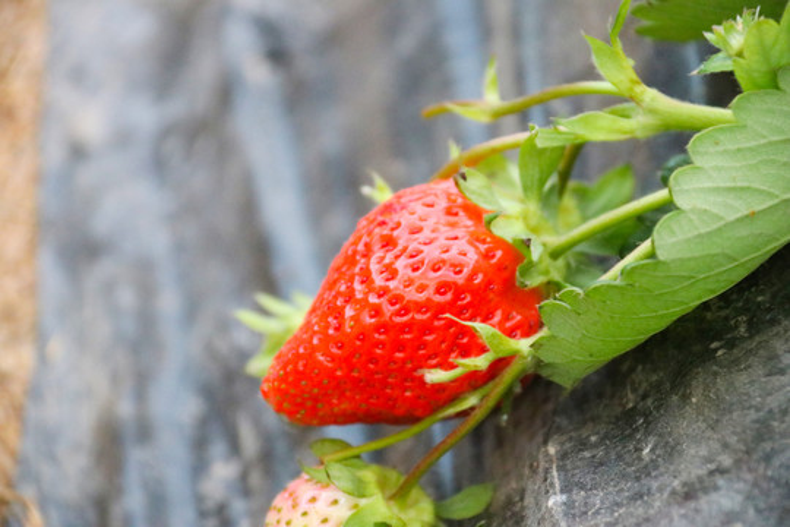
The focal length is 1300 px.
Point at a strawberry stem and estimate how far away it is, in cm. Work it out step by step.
Pixel: (524, 100)
Endpoints: (423, 116), (616, 88)
Size in pixels = √((616 - 423)² + (116 - 88)²) = 195 px
Actual size ≈ 3.2 cm
Depth = focal length × actual size / size in pixels = 1300 × 3.2 / 195 = 21.3 cm
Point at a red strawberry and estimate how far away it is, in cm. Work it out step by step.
Pixel: (401, 315)
Endpoints: (290, 417), (489, 233)
Size in pixels = √((489 - 290)² + (417 - 233)²) = 271 px
Actual size ≈ 4.2 cm
Depth = focal length × actual size / size in pixels = 1300 × 4.2 / 271 = 20.1 cm
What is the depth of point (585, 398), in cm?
21.4
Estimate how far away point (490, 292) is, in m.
0.199
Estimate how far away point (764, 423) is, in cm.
17.8
